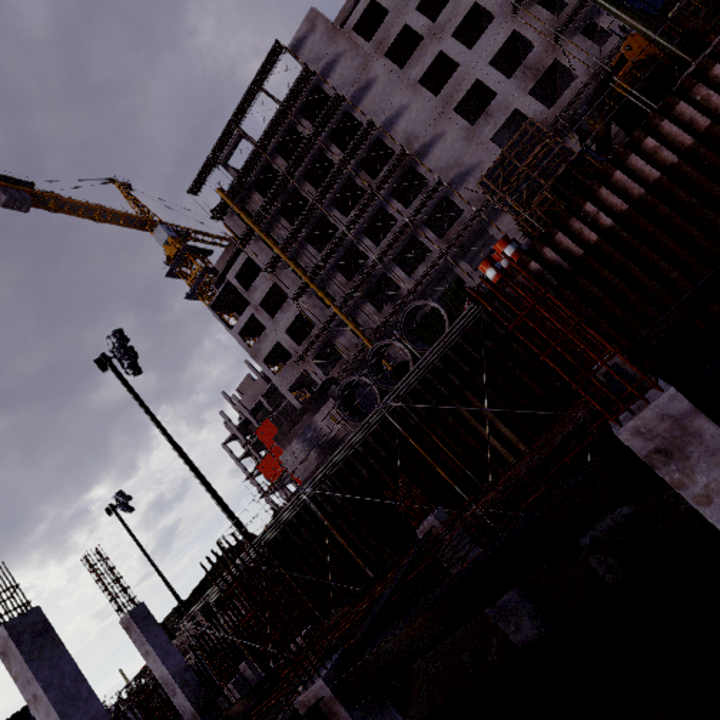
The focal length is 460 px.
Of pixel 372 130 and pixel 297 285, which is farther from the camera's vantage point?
pixel 297 285

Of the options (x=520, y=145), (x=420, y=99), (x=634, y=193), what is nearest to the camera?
(x=634, y=193)

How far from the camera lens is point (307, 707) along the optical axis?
5.55 m

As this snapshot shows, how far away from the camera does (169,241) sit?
6479cm

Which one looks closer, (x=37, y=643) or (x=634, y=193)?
(x=37, y=643)

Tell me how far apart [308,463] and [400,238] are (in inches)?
966

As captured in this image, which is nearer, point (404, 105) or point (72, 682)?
point (72, 682)

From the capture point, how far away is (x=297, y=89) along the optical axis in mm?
40957

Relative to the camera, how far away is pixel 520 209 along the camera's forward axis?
13.1 m

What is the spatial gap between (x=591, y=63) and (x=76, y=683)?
4196cm

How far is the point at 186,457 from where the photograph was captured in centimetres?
1995

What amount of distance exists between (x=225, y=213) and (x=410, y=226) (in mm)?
19500

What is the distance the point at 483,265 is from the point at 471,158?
25.9 metres

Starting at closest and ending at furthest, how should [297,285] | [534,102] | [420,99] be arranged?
[534,102] → [420,99] → [297,285]

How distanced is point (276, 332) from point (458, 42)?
28.8 meters

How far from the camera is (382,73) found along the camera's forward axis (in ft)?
127

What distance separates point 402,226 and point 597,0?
81.8 feet

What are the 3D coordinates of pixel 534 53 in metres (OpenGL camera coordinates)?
(12.96, 22.71, -33.75)

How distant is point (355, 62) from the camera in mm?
39562

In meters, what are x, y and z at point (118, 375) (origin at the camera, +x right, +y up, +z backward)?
(-10.98, -0.69, -21.18)

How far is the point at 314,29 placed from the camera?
40930 mm

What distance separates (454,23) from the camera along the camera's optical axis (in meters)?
36.0

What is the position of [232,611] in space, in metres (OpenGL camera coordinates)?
(-8.07, -15.98, -29.22)
